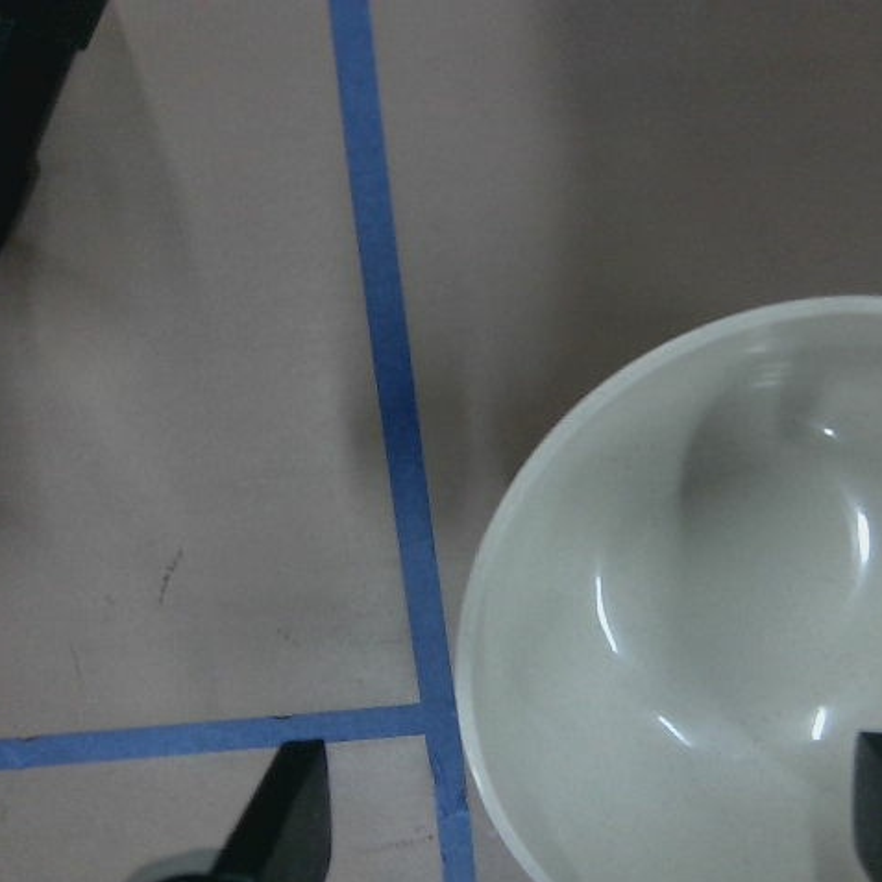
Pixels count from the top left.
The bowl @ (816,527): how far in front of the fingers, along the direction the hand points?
80 millimeters along the approach axis.

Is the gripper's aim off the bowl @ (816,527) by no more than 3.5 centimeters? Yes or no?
no

